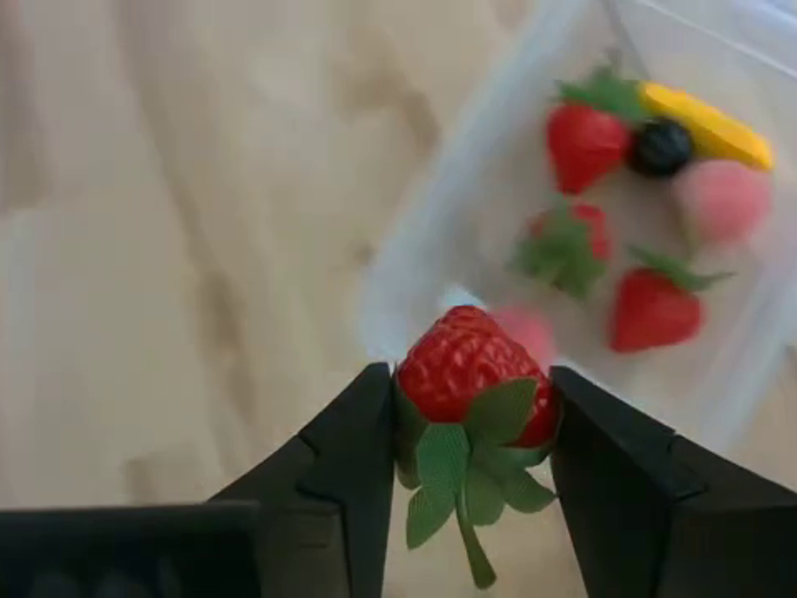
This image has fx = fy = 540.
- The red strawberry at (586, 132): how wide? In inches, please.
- 1.2 in.
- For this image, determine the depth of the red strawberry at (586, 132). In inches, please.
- 7.8 in.
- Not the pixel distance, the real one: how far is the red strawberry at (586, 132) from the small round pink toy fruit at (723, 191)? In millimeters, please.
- 53 mm.
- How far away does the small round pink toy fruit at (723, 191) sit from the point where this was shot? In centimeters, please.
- 19.4 cm.
